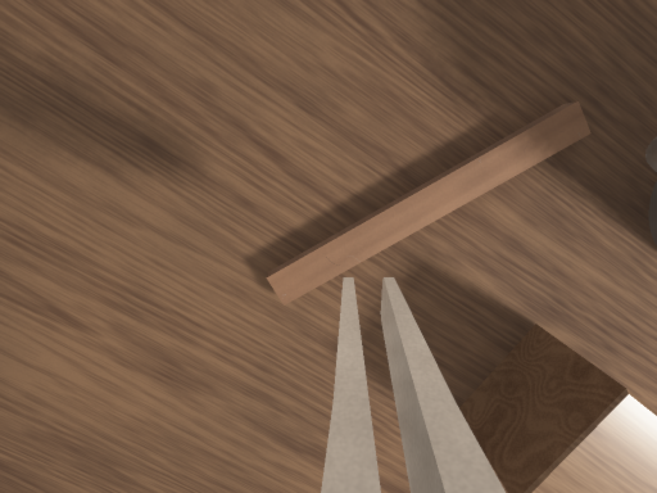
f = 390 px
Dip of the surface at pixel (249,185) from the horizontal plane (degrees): 0
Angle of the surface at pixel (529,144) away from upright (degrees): 90
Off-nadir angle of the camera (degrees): 13
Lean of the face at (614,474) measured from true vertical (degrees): 90
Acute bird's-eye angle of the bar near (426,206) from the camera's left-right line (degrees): 30
